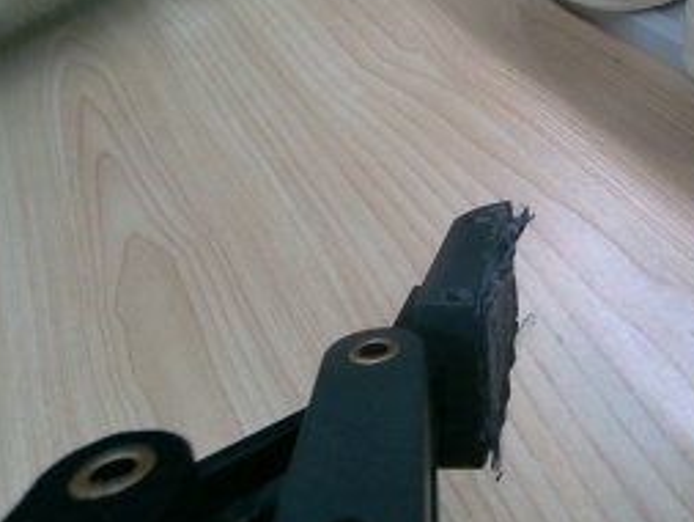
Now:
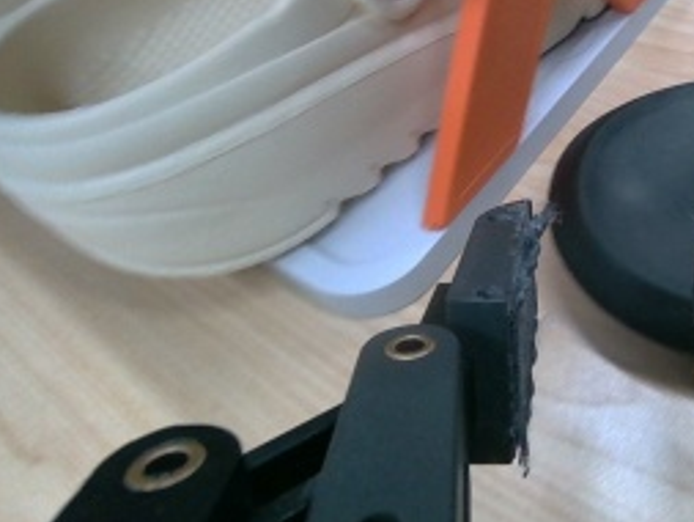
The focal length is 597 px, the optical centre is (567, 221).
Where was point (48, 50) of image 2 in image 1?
out of view
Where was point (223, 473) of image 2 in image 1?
on the gripper
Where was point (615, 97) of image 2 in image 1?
out of view
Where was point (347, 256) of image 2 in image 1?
out of view
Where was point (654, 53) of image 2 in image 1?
out of view
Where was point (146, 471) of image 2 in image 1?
on the gripper
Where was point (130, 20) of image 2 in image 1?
out of view
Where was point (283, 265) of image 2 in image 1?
out of view
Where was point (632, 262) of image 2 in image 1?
out of view
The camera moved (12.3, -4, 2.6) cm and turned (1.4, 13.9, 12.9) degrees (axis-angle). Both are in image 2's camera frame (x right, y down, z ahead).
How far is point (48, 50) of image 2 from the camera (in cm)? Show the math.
Same point in image 1: out of view, so can't triangulate
Estimated depth: about 15.4 cm
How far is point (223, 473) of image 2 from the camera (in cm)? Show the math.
Same point in image 1: it moves with the camera, so can't triangulate
Estimated depth: about 5.5 cm
